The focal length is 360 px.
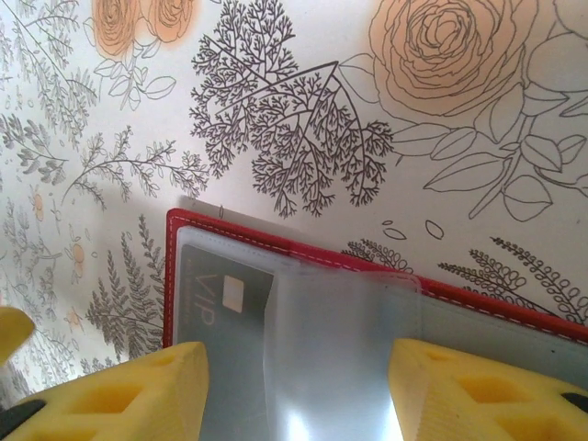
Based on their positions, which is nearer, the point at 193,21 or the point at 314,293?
the point at 314,293

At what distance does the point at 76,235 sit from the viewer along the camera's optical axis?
20.4cm

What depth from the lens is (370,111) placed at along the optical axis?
0.095 m

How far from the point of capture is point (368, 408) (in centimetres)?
9.7

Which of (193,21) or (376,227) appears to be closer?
(376,227)

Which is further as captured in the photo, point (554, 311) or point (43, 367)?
point (43, 367)

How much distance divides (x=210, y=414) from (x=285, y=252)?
0.072 meters

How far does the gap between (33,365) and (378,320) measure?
11.63 inches

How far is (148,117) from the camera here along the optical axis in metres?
0.152

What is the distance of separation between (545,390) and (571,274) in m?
0.025

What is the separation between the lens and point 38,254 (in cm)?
24.1

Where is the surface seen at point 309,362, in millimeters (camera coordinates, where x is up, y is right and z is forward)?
(-40, 4, 101)

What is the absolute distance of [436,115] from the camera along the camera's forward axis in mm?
85

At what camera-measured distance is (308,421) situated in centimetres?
10.3

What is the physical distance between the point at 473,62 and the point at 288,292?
0.073 metres

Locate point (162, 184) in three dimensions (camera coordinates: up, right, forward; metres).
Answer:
(0.015, -0.057, 0.151)

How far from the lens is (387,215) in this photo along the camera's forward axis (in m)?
0.095
